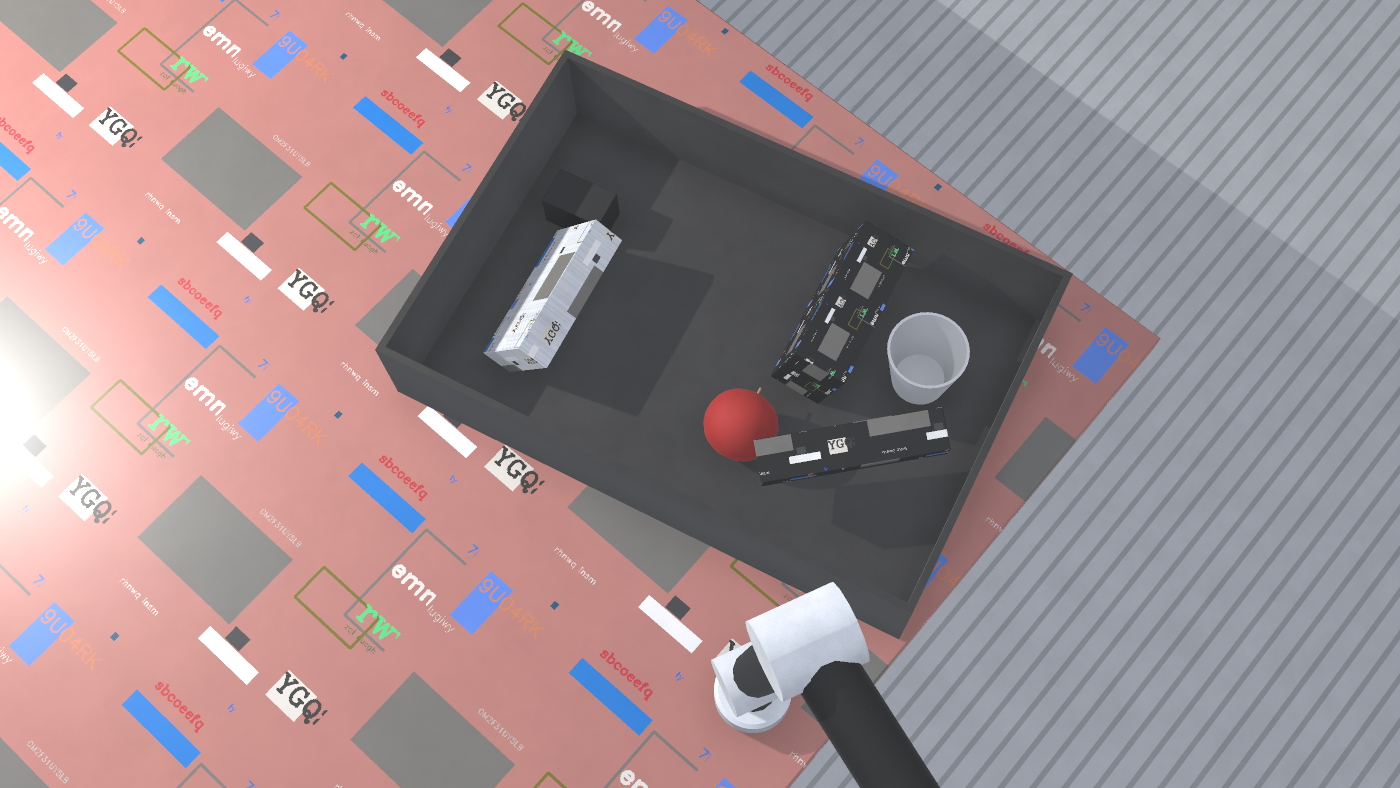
Seen from the camera, the cup seen at <926, 356> lies at a depth of 1.7m.
The distance from the box seen at <842, 313> to the spot at <814, 679> is 0.6m.
The camera sees the box seen at <842, 313> at a depth of 1.6m.
The straight-line distance between the spot at <931, 159> and the cup seen at <926, 356> is 0.9m.
The depth of the spot at <795, 147> is 1.8m.
The spot at <616, 189> lies at roughly 1.8m from the camera.
The photo places the spot at <178, 777> at a depth of 1.5m.
